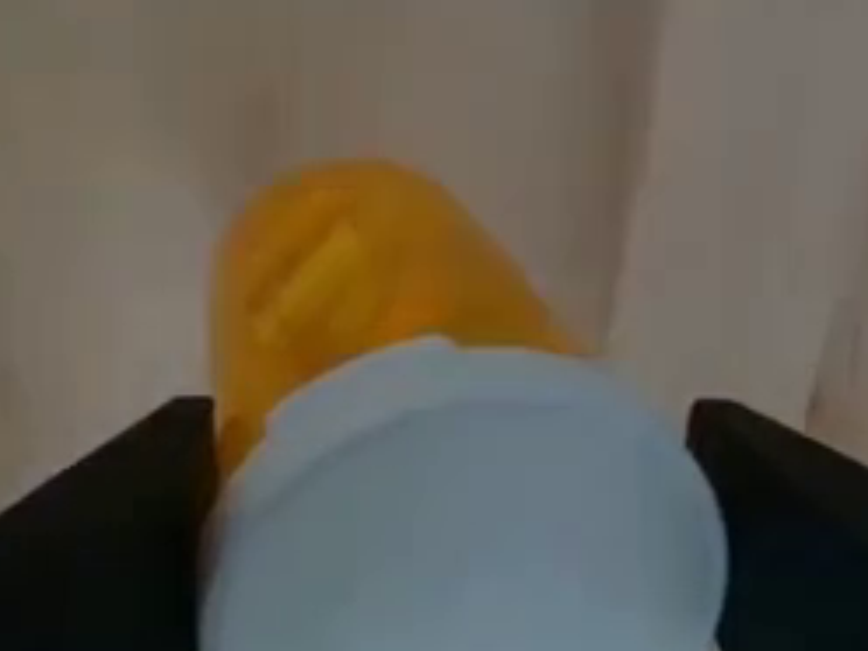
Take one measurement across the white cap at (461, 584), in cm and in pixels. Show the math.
Real span ≈ 4.2 cm
Opposite edges: (213, 556), (717, 614)
Span in pixels = √((717 − 213)² + (614 − 556)²) = 507 px
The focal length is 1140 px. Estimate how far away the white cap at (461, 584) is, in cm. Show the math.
Depth = focal length × real span / span in pixels = 1140 × 4.2 / 507 = 9.4 cm
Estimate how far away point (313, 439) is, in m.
0.09
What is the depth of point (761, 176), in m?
0.20
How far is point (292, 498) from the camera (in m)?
0.09
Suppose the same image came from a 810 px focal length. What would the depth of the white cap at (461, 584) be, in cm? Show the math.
Depth = focal length × real span / span in pixels = 810 × 4.2 / 507 = 6.7 cm
